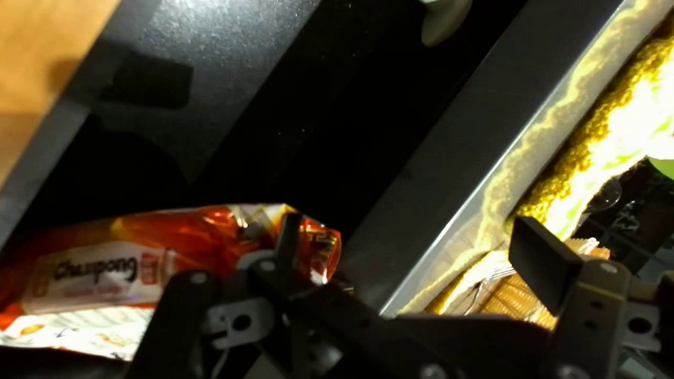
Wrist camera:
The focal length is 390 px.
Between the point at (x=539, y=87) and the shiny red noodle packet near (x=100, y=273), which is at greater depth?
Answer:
the point at (x=539, y=87)
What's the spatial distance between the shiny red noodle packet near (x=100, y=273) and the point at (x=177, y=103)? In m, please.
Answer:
approx. 0.097 m
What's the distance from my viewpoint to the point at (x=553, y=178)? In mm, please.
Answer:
approx. 270 mm
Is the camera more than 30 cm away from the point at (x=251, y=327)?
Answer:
no
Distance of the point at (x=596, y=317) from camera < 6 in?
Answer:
yes
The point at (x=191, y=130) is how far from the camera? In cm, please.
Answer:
approx. 21.4 cm
